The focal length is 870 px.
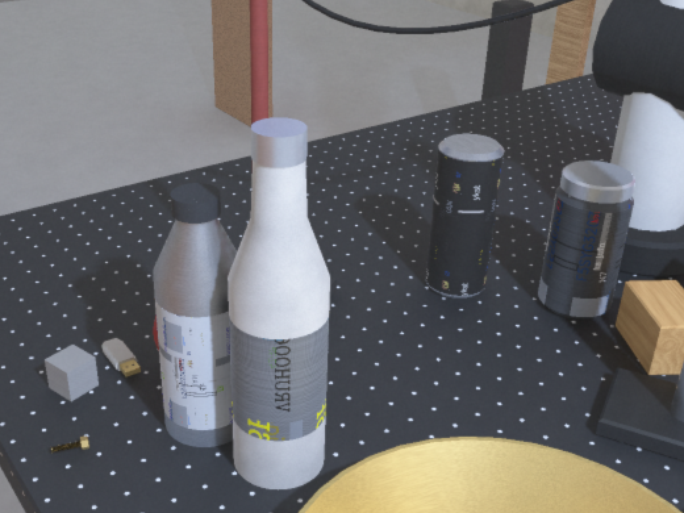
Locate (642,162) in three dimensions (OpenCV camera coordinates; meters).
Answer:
(0.266, -0.083, 0.789)

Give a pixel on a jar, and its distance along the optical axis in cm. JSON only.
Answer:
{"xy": [587, 238], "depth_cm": 69.9}

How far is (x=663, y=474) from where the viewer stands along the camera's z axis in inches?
22.79

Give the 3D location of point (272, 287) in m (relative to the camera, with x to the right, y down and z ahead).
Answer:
(-0.038, 0.017, 0.482)

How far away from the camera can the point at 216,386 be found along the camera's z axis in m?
0.560

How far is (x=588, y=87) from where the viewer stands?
4.260 ft

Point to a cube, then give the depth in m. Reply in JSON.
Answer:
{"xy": [71, 372], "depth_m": 0.609}

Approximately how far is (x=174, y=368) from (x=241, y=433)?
6.1 centimetres

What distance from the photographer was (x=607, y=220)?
69.0cm

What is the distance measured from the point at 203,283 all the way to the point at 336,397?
16.2 cm

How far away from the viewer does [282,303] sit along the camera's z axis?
48.4cm

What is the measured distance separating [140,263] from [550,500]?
435 mm

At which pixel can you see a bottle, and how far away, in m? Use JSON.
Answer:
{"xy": [279, 318], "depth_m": 0.488}

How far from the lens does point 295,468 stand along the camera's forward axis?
54.5 cm

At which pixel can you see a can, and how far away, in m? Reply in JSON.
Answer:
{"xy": [463, 215], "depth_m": 0.721}

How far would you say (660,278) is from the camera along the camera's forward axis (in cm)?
80.8

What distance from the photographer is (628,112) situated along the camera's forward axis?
78.9 cm
